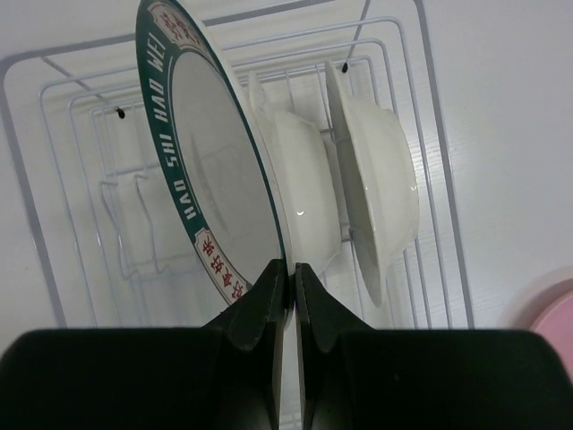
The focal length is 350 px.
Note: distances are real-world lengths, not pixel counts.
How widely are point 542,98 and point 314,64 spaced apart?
23.6 centimetres

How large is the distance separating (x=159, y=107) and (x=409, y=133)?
9.83 inches

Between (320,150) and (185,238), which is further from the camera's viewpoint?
(185,238)

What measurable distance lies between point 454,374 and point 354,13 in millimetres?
392

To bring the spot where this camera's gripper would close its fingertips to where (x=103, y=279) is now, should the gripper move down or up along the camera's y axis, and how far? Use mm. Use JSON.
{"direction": "down", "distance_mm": 42}

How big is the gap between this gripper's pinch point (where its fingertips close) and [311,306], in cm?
5.4

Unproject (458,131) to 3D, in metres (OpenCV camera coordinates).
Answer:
(0.171, -0.091, 0.361)

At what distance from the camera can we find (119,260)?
1.196 feet

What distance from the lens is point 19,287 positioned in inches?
14.36

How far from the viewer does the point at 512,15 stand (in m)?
0.354

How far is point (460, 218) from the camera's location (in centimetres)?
36.9

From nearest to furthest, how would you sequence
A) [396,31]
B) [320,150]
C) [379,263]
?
[379,263]
[320,150]
[396,31]

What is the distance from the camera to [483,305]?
1.240 feet

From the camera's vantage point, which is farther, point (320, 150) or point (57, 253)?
point (57, 253)

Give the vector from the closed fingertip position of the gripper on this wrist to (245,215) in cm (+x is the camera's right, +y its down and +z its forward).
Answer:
(-2.5, -2.4, 5.7)

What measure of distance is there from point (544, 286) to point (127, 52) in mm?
500

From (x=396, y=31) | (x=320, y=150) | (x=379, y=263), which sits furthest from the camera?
(x=396, y=31)

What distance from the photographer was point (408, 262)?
37.2cm

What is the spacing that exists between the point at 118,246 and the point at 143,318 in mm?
80

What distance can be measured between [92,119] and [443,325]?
1.394ft

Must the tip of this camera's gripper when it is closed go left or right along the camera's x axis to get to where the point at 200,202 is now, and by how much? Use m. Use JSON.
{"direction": "left", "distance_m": 0.062}

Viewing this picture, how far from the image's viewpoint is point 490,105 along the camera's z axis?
14.14 inches

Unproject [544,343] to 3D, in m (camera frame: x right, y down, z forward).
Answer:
(0.024, 0.012, 0.034)

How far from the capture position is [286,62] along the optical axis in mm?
354

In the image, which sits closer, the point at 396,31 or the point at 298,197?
the point at 298,197

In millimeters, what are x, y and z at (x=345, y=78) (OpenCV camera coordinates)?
(53, -143, 357)

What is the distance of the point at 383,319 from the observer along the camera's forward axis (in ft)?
1.235
